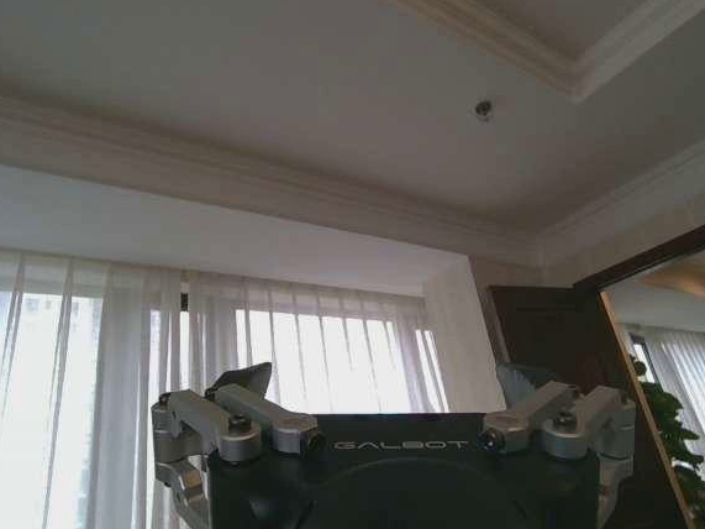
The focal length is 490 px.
does the surface at (322, 95) sit closer to the lens than the surface at (604, 153) does
Return a boolean.
Answer: True
does the surface at (461, 314) sit closer to the lens than the surface at (374, 165) does
Return a boolean.
Answer: False
does the surface at (426, 334) sit closer to the lens than the surface at (262, 202) does
Return a boolean.
Answer: False
I need the actual distance from the surface at (535, 219) to the surface at (604, 153), not the on-screen one. Give it in feet. Round it.
Answer: About 2ft.
What's the distance between the surface at (461, 314) and the surface at (374, 165) (feet)? Round it.
Answer: About 3ft.
What distance is the surface at (535, 219) from the camera at (feet)? Round it.
Answer: About 10ft.
Estimate the true distance between the surface at (426, 334) and the surface at (262, 202). Give it in feet. Round it.
Answer: About 6ft.
